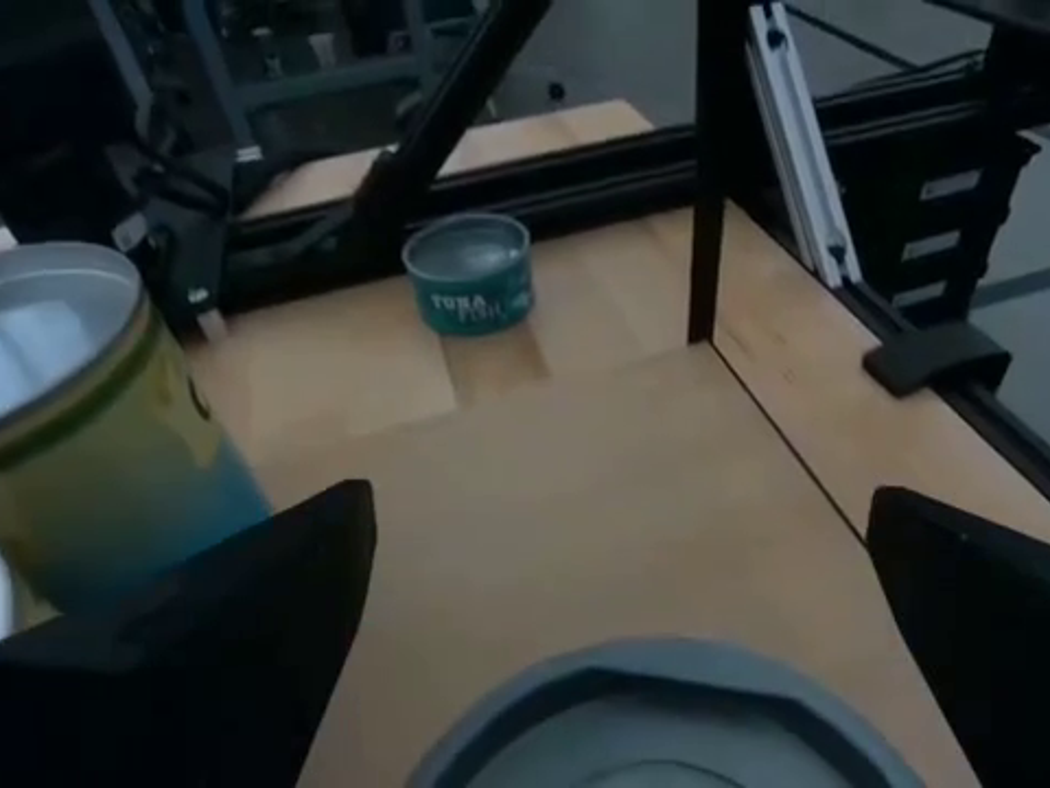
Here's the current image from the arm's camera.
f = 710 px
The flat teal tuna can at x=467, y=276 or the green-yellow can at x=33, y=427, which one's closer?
green-yellow can
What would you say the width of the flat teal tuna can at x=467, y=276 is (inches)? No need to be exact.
2
